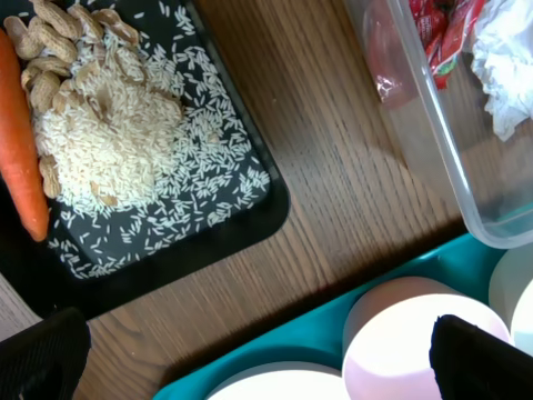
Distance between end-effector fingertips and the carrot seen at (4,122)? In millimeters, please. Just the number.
206
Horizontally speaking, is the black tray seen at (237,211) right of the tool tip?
nope
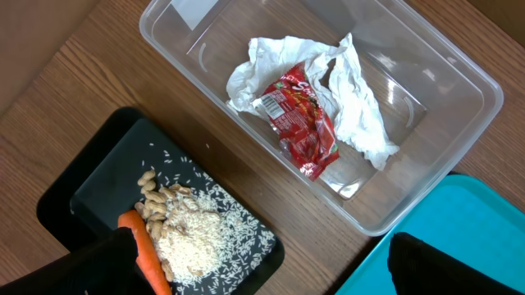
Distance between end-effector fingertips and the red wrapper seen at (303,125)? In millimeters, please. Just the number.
233
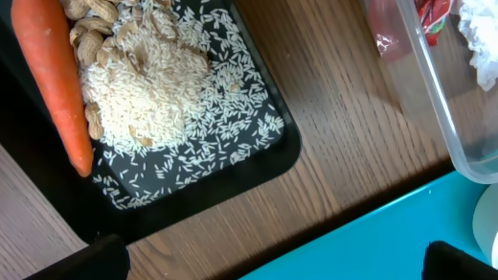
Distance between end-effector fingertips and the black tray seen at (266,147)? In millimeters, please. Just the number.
167
